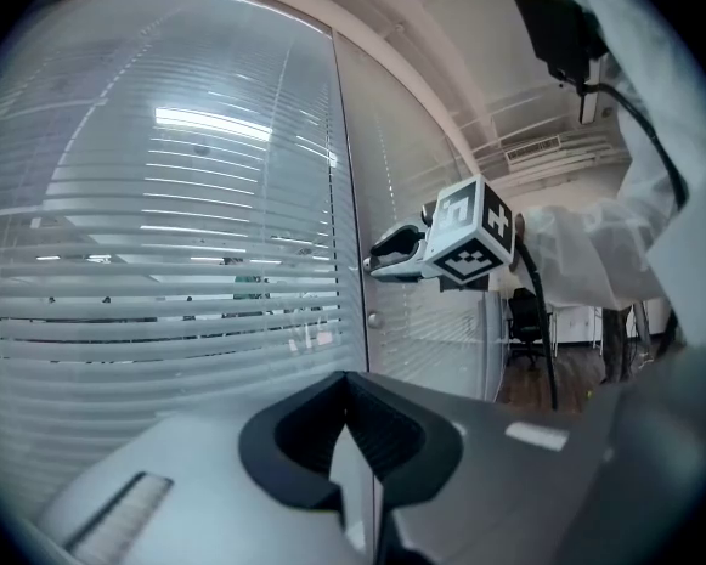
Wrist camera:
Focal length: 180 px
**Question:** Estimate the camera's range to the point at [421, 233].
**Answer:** about 24.7 cm

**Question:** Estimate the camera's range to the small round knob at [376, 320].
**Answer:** about 29.9 cm

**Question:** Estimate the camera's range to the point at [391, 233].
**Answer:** about 27.9 cm

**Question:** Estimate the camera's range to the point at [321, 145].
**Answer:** about 27.1 cm

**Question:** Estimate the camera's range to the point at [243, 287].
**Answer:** about 17.6 cm

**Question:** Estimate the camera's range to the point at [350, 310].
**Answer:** about 26.8 cm

